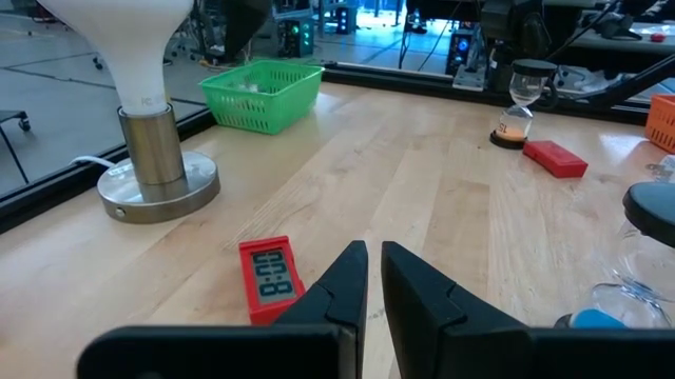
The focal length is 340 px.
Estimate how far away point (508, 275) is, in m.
0.24
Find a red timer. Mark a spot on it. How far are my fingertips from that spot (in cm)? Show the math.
Where the fingertips would meet: pixel (371, 252), depth ≈ 11.0 cm
Red timer: pixel (272, 283), depth ≈ 20.9 cm
Forward = object depth − fingertip depth = 20.9 − 11.0 = 9.9 cm
Right of the fingertips ≈ -5.1 cm
Down from the fingertips ≈ 3.6 cm
Straight-line distance = √(forward² + right² + down²) = √(9.9² + (-5.1)² + 3.6²) = 11.7 cm
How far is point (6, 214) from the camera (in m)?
0.26
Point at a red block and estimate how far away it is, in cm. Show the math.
Location: (550, 154)
Edges: (530, 142), (581, 176)
Size in pixels = √((581 − 530)² + (176 − 142)²) = 61 px
True size ≈ 6.5 cm
Depth = focal length × true size ÷ size in pixels = 340 × 6.5 ÷ 61 = 36.2 cm
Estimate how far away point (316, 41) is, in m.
4.84
